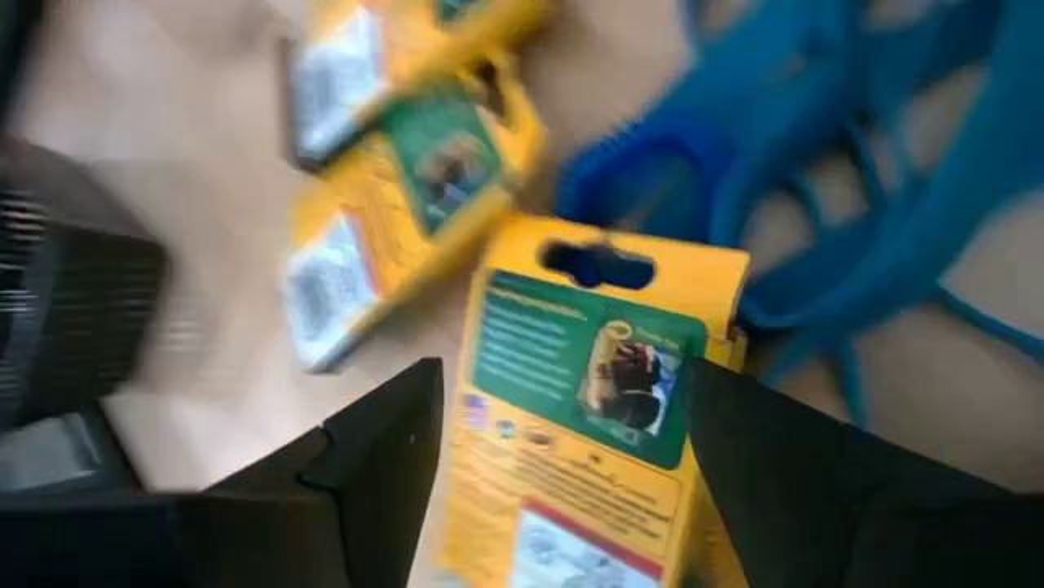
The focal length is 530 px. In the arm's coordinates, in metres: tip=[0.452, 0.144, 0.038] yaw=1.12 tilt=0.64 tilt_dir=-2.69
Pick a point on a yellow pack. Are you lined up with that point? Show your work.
Yellow pack: pixel (588, 392)
Where the gripper would land, going straight down: (589, 377)
Gap right in the image ≈ -0.001 m
Gap up in the image ≈ -0.003 m
Image right, in the arm's axes = (cos(yaw), sin(yaw)) = (cos(1.12), sin(1.12)) = (0.436, 0.900)
Image up, in the arm's axes = (-sin(yaw), cos(yaw)) = (-0.900, 0.436)
Move = gap right · image right + gap up · image up = -0.001 · (0.436, 0.900) + (-0.003) · (-0.900, 0.436) = (0.002, -0.002) m
Target = tip + move = (0.452, 0.144) + (0.002, -0.002) = (0.454, 0.142) m
Distance to move = √(0.002² + (-0.002)²) = 0.003 m
Lined up (within 0.02 m)? 0.003 < 0.02, so yes
